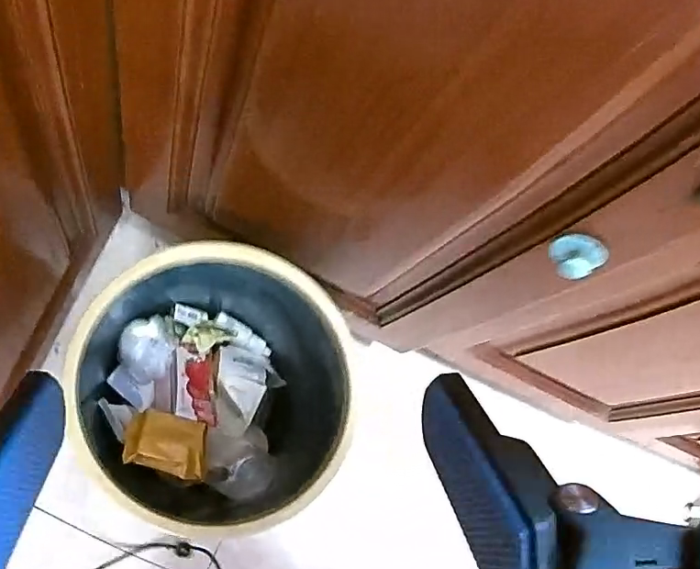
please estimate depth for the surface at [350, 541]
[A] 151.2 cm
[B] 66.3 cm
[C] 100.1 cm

[B]

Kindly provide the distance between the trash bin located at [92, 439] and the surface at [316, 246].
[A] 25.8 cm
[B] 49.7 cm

[A]

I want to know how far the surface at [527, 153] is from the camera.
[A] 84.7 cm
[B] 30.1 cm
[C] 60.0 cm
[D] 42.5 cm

[B]

